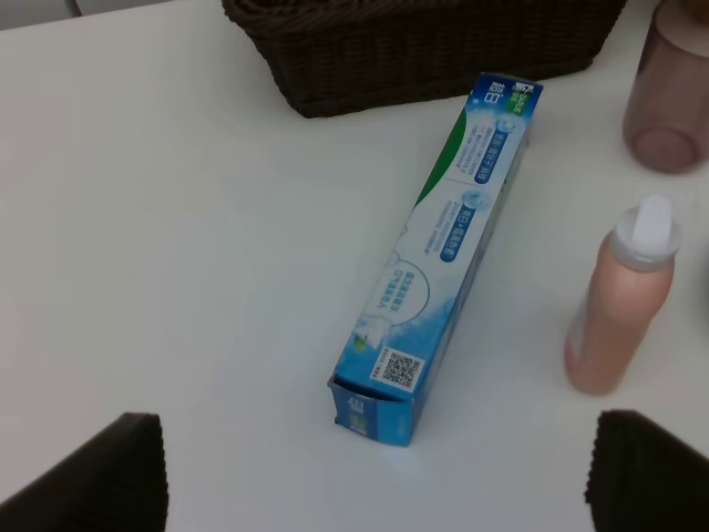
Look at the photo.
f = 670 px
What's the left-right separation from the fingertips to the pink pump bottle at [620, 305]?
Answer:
Right 0.112 m.
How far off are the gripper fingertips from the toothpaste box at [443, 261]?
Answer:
0.232 m.
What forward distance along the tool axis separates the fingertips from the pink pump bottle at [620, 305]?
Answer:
0.166 m.
